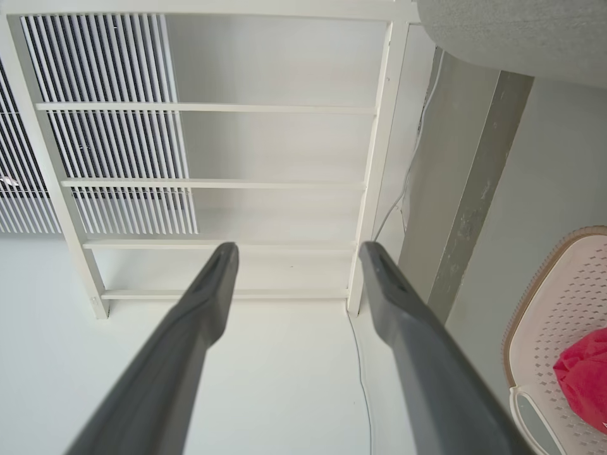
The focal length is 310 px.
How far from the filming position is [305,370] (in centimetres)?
101.3

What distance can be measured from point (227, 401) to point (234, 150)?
811mm

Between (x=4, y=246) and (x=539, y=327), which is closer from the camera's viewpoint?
(x=539, y=327)

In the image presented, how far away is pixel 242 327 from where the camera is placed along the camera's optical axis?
103.1 cm

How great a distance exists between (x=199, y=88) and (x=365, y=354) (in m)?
1.00

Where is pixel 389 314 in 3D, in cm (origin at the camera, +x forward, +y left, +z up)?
(8.4, -2.3, -2.3)

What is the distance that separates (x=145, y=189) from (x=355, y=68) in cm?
71.7

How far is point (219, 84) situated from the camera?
36.63 inches

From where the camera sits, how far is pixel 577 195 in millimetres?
513

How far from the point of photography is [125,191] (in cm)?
87.2

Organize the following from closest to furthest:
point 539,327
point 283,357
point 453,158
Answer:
point 539,327 < point 453,158 < point 283,357

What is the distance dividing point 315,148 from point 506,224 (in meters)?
0.59

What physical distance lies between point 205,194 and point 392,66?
2.314ft

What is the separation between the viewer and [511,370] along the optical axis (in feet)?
1.55

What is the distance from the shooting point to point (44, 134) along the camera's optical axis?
73.8 cm

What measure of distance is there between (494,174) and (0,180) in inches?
58.09

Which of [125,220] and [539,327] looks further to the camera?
[125,220]

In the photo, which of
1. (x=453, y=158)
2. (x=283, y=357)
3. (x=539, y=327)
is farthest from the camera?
(x=283, y=357)

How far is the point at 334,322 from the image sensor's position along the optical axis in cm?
105.9

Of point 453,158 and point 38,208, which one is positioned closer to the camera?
point 453,158

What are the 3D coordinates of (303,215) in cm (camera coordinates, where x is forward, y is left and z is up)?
(114.2, 0.0, 4.4)

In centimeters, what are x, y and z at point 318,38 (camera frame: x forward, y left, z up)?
(88.6, -4.5, 54.4)

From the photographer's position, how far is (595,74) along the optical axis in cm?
20.3
